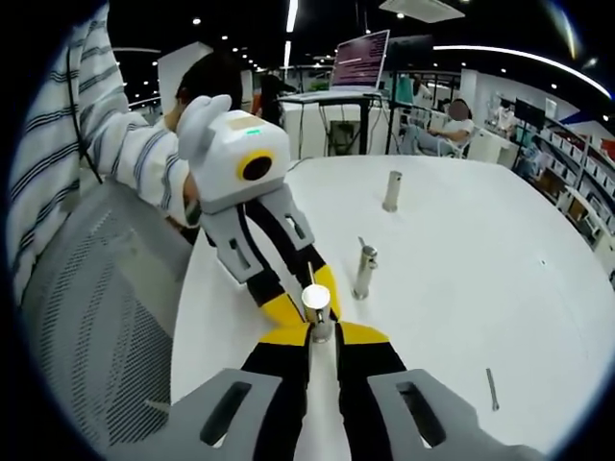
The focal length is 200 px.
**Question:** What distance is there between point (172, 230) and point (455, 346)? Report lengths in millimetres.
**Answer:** 380 mm

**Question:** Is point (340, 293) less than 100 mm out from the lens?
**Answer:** No

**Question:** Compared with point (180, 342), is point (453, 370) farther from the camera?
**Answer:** No

